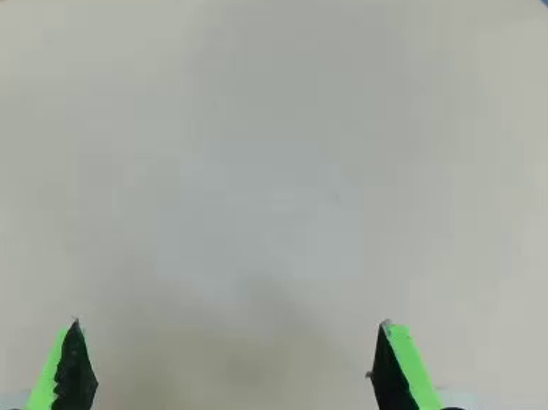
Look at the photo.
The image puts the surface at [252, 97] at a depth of 27 cm.
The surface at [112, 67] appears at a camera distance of 25 cm.
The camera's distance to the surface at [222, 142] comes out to 26 cm.
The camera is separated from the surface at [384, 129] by 28 cm.
